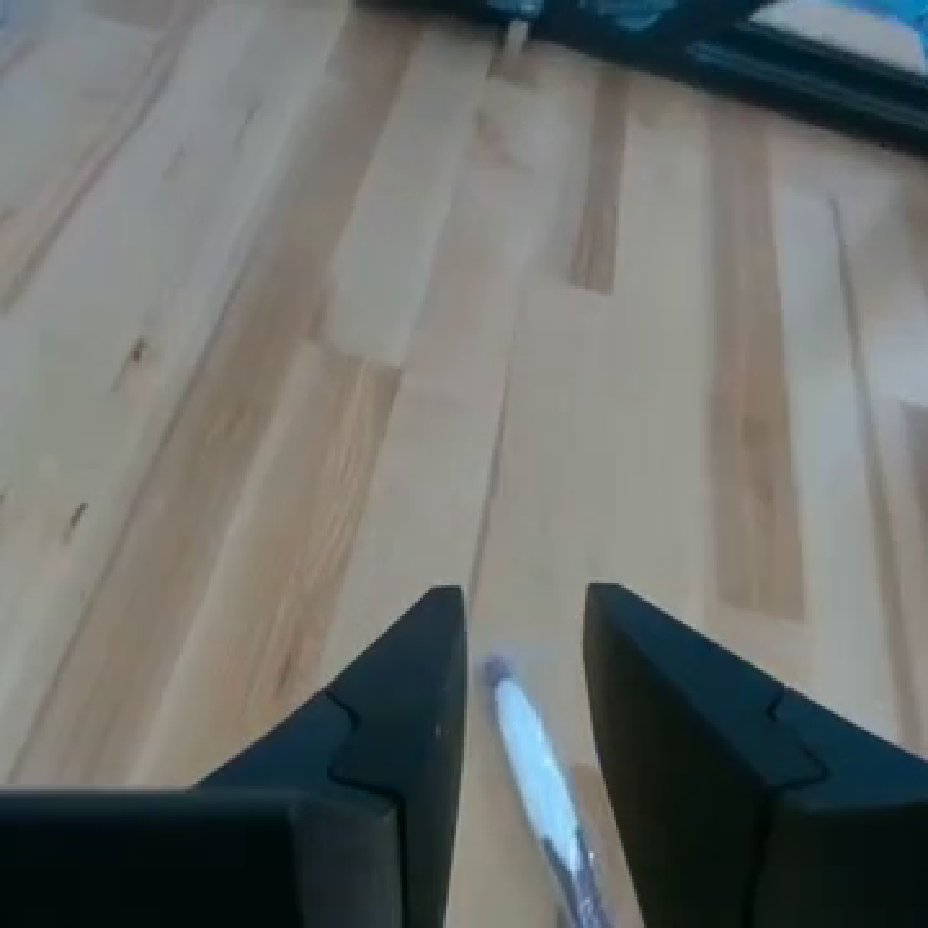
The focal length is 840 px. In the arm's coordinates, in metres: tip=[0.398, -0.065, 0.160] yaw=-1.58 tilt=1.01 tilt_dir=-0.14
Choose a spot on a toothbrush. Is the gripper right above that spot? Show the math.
Toothbrush: at (540, 777)
Going straight down, the gripper lands at: (375, 879)
Error right in the picture ≈ 0.049 m
Error up in the picture ≈ 0.030 m
Picture right, in the arm's axes = (cos(yaw), sin(yaw)) = (cos(-1.58), sin(-1.58)) = (-0.009, -1.000)
Picture up, in the arm's axes = (-sin(yaw), cos(yaw)) = (1.000, -0.009)
Move = error right × picture right + error up × picture up = 0.049 × (-0.009, -1.000) + 0.030 × (1.000, -0.009) = (0.030, -0.049) m
Target = tip + move = (0.398, -0.065) + (0.030, -0.049) = (0.428, -0.114) m
Distance to move = √(0.030² + (-0.049)²) = 0.057 m
Lined up (within 0.02 m)? 0.057 ≥ 0.02, so no
